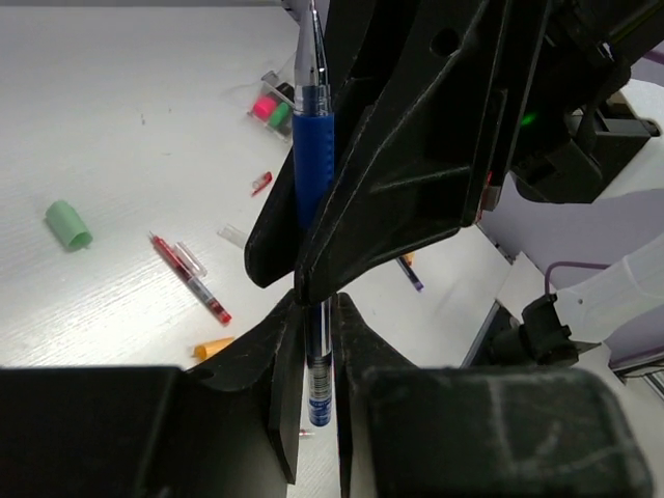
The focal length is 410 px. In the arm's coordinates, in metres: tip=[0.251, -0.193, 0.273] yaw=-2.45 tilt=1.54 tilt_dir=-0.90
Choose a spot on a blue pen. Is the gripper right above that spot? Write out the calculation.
Blue pen: at (312, 116)
Spot straight below the gripper: (319, 298)
Error right in the image ≈ -0.037 m
Error up in the image ≈ 0.005 m
Image right, in the arm's axes = (cos(yaw), sin(yaw)) = (cos(-2.45), sin(-2.45)) = (-0.770, -0.638)
Image up, in the arm's axes = (-sin(yaw), cos(yaw)) = (0.638, -0.770)
Move = error right · image right + error up · image up = -0.037 · (-0.770, -0.638) + 0.005 · (0.638, -0.770) = (0.032, 0.020) m
New position = tip + move = (0.251, -0.193) + (0.032, 0.020) = (0.283, -0.173) m
Length of the move = √(0.032² + 0.020²) = 0.038 m
Lined up (within 0.02 m)? 0.038 ≥ 0.02, so no
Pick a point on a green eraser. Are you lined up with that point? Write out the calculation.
Green eraser: at (63, 218)
Spot straight below the gripper: (319, 298)
Error right in the image ≈ -0.133 m
Error up in the image ≈ 0.166 m
Image right, in the arm's axes = (cos(yaw), sin(yaw)) = (cos(-2.45), sin(-2.45)) = (-0.770, -0.638)
Image up, in the arm's axes = (-sin(yaw), cos(yaw)) = (0.638, -0.770)
Move = error right · image right + error up · image up = -0.133 · (-0.770, -0.638) + 0.166 · (0.638, -0.770) = (0.208, -0.043) m
New position = tip + move = (0.251, -0.193) + (0.208, -0.043) = (0.459, -0.236) m
Length of the move = √(0.208² + (-0.043)²) = 0.212 m
Lined up (within 0.02 m)? 0.212 ≥ 0.02, so no
